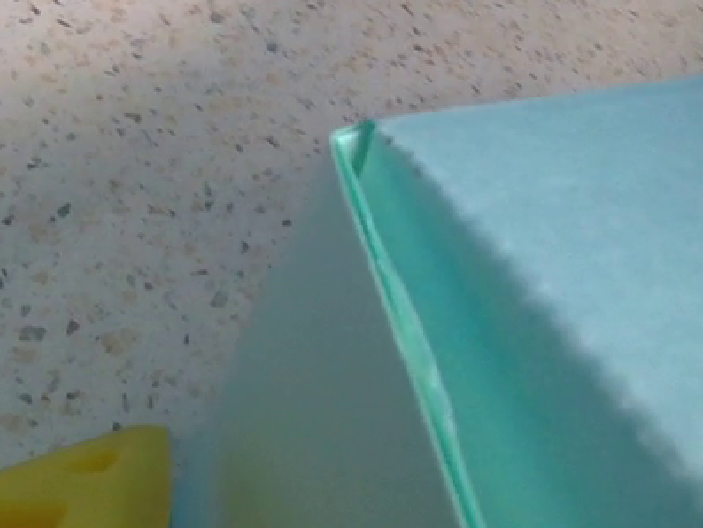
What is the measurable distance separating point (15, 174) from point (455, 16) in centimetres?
15.3

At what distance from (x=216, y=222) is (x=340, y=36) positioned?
77mm

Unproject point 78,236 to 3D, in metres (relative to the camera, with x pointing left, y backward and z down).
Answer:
(0.059, -0.143, -0.006)

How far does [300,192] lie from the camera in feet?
0.572

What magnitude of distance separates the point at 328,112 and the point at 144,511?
13.5 centimetres

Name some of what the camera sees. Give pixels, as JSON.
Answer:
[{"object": "box", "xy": [533, 371]}]

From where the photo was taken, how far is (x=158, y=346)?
0.142m

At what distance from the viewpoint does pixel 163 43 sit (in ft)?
0.566

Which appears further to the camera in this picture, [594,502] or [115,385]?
[115,385]

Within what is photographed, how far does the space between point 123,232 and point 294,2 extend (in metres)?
0.094

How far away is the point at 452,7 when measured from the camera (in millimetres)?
231

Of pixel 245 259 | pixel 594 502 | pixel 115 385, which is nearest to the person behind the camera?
pixel 594 502

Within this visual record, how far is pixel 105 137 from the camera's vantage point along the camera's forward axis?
0.155 meters

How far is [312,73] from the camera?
7.54 inches

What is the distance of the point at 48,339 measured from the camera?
5.21 inches

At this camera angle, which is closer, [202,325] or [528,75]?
[202,325]

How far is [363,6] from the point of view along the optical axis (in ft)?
0.696

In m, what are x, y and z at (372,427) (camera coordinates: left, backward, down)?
(-0.002, -0.060, 0.014)
